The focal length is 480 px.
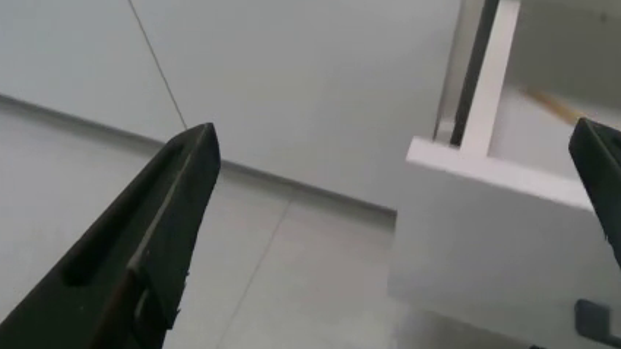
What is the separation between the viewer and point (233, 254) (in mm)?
790

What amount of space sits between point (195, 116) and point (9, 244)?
0.405 metres

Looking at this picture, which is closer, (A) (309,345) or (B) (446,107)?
(B) (446,107)

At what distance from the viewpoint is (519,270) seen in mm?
319

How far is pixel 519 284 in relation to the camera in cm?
33.0

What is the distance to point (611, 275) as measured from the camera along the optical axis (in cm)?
28.3

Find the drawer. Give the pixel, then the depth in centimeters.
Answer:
[510,241], 29.7 centimeters

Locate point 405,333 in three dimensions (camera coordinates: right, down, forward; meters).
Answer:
(0.138, 0.232, 0.694)

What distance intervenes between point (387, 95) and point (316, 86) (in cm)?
8.8

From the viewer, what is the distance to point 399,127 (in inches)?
22.08

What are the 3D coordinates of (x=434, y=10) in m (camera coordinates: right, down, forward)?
(0.114, -0.151, 0.425)

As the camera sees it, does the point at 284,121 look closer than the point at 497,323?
No

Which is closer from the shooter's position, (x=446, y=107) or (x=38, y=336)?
(x=38, y=336)

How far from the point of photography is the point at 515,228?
0.286 m

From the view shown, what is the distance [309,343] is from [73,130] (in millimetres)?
614

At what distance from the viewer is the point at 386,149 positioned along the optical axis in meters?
0.600

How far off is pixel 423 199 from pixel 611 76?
371mm

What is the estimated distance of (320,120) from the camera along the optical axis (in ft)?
1.987
